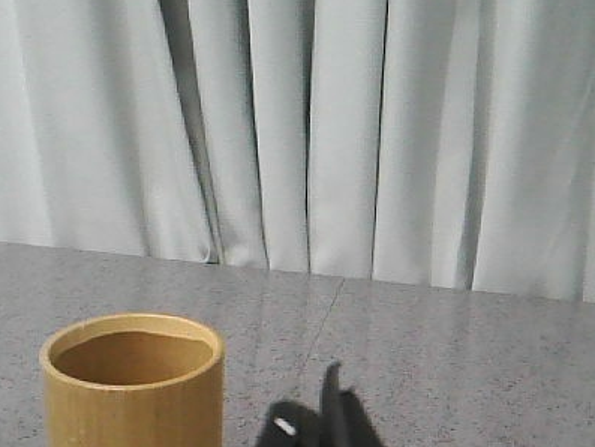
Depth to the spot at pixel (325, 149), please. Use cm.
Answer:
Around 78.9cm
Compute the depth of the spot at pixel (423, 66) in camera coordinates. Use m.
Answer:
Around 0.750m
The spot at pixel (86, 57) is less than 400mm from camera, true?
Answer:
No
